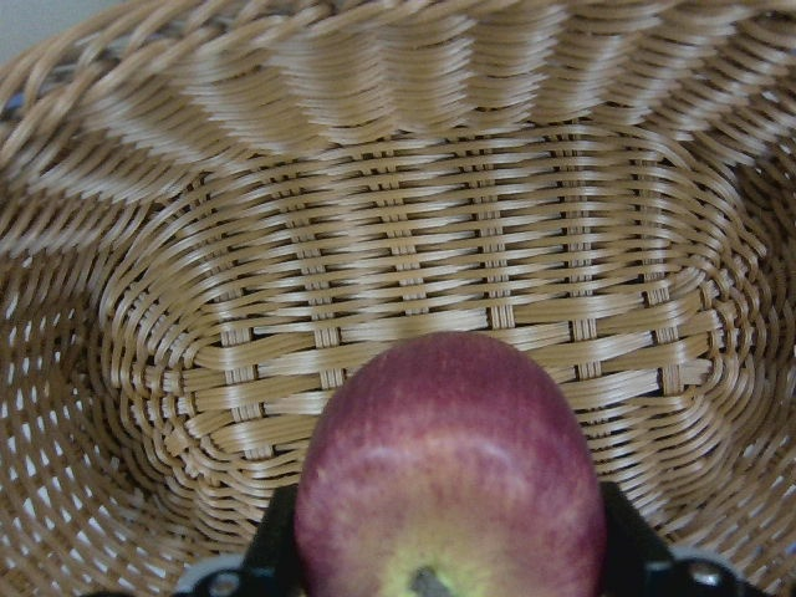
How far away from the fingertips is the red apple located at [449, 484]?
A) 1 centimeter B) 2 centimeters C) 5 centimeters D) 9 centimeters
C) 5 centimeters
